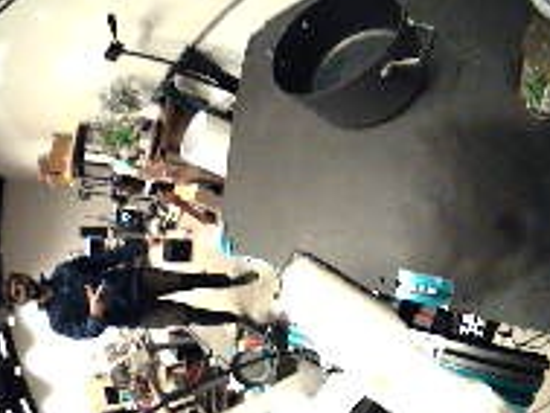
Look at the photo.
Which one is closer up, the spot at pixel (461, 309) or the spot at pixel (312, 205)? Answer in a sentence. Comparing the spot at pixel (461, 309) and the spot at pixel (312, 205), the smaller distance from the camera belongs to the spot at pixel (461, 309).
Along the viewing direction, how far away is the spot at pixel (397, 74)? Answer in a sentence. The depth of the spot at pixel (397, 74) is 29.0cm.
I'd like the distance from the camera to the spot at pixel (242, 190). Answer in a sentence. Looking through the camera, the spot at pixel (242, 190) is about 66.6cm away.
Tell me the distance from the camera to the spot at pixel (443, 196). Answer in a sentence. In camera coordinates, the spot at pixel (443, 196) has a depth of 30.4cm.
What distance is the spot at pixel (228, 303) from the camera at? Answer in a sentence. In camera coordinates, the spot at pixel (228, 303) has a depth of 206.7cm.
